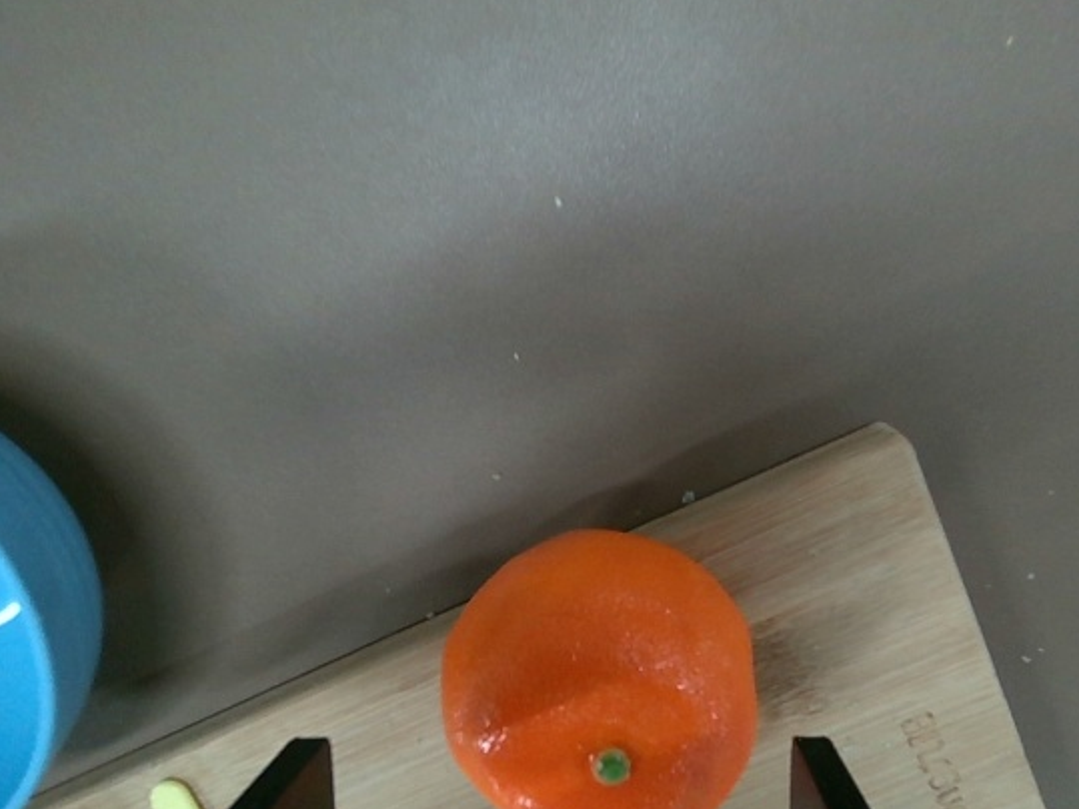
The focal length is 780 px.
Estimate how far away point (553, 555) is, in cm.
17.7
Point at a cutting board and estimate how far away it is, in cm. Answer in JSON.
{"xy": [831, 551], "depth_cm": 21.0}
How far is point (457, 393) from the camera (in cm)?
21.0
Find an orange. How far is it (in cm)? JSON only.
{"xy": [599, 701], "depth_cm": 15.8}
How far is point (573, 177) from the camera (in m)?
0.194
